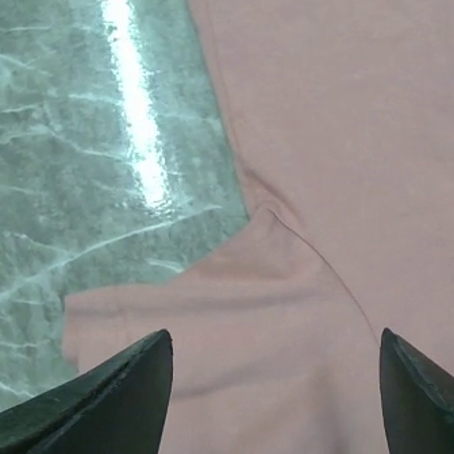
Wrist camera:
How far forward, along the gripper's axis, is the dusty salmon-pink short-sleeved cloth t-shirt at (x=376, y=83) from the tips of the jaws? Answer in a sentence.
I'd say 17.3 centimeters.
Within 3.7 centimeters, is the end effector aimed at the dusty salmon-pink short-sleeved cloth t-shirt at (x=376, y=83)? Reply YES or NO.
NO
